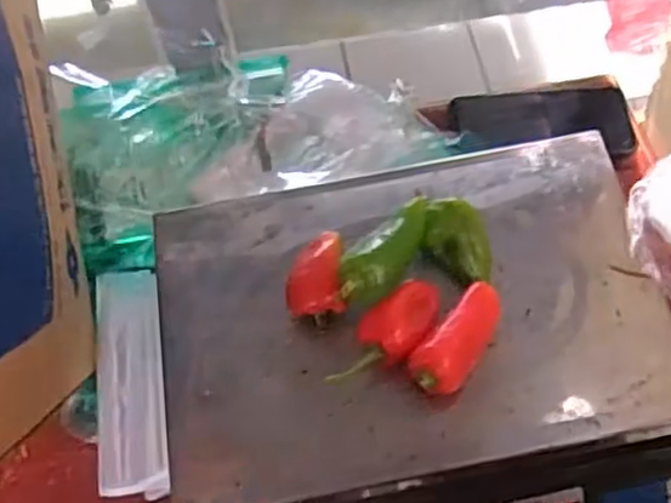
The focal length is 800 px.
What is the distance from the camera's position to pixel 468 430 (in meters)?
0.504

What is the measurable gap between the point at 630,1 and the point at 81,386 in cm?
105.4

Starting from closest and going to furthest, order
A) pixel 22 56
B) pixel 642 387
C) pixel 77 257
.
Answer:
1. pixel 642 387
2. pixel 22 56
3. pixel 77 257

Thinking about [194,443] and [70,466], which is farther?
[70,466]

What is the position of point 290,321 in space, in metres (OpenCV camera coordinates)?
(-0.030, 0.047, 0.538)

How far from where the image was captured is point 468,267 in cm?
53.4

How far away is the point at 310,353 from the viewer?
1.738 feet

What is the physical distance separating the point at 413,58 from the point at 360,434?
0.880 metres

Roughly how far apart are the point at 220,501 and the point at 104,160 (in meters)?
0.361

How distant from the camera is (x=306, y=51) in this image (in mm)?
1304

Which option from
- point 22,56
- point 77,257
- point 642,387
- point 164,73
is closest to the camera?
point 642,387

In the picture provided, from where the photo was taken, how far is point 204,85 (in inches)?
28.50

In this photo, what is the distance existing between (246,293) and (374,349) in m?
0.110

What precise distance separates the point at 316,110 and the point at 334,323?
10.85 inches

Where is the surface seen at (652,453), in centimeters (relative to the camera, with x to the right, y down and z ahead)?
(20.5, 13.2, 51.0)

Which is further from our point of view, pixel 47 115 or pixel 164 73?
pixel 164 73

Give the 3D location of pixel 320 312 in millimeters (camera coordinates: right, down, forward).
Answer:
(-9, 40, 530)

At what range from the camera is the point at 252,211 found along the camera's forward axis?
0.595 metres

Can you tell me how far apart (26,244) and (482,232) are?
0.288 metres

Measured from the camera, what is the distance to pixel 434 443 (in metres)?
0.503

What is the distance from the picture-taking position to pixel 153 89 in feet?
2.345

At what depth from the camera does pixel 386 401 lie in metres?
0.514
